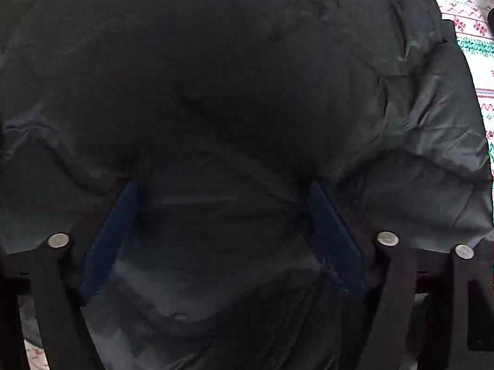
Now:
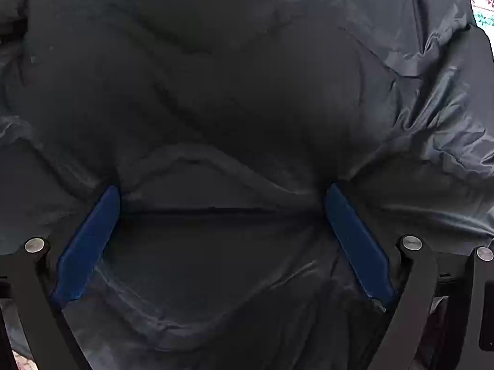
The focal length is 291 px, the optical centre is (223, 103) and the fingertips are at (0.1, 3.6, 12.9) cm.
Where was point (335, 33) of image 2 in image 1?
[327, 42]
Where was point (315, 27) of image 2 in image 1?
[310, 37]
